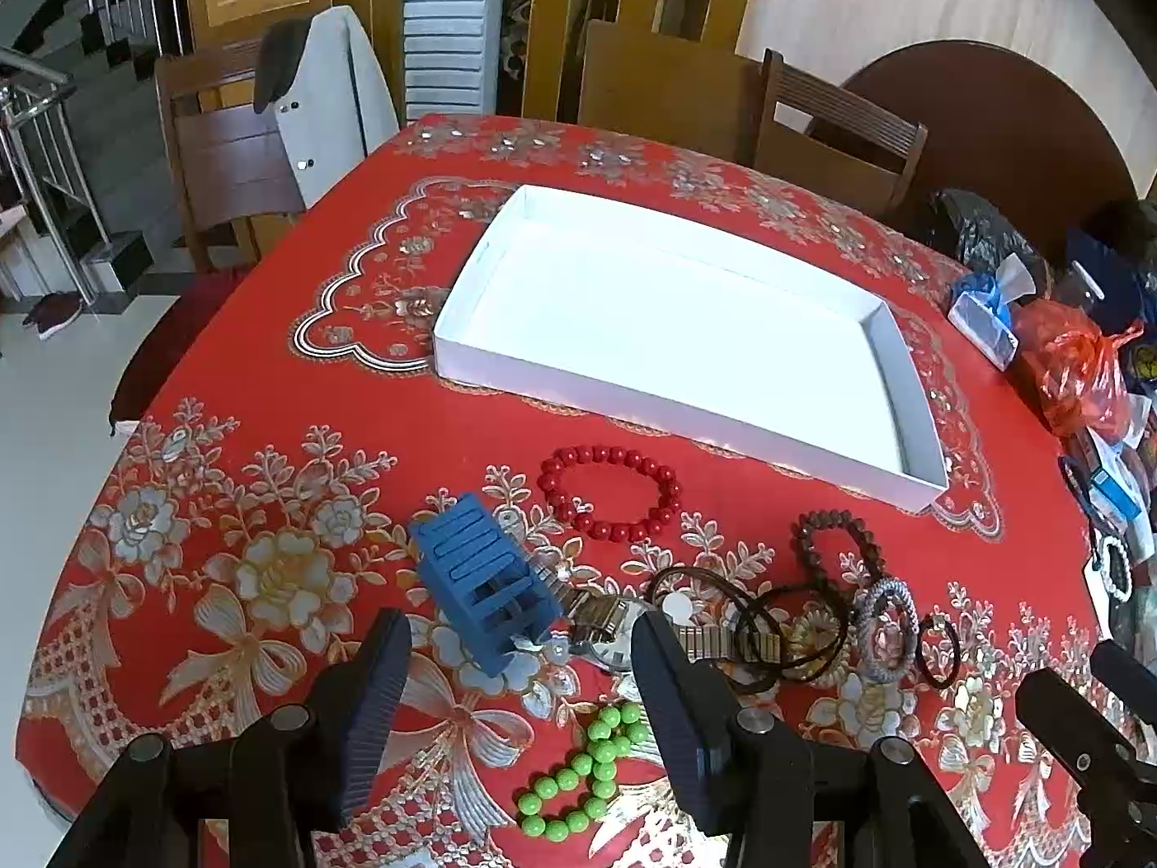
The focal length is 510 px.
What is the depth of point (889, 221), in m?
0.76
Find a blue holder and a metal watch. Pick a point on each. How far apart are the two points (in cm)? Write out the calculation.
Blue holder: pixel (485, 577), depth: about 18.3 cm
Metal watch: pixel (607, 622), depth: about 20.4 cm
Difference across the image: about 5.3 cm
Depth difference = 20.4 - 18.3 = 2.1 cm
Distance = sqrt(difference across the image^2 + depth difference^2) = sqrt(5.3^2 + 2.1^2) = 5.7 cm
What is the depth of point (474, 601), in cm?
18.0
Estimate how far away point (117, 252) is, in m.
1.36
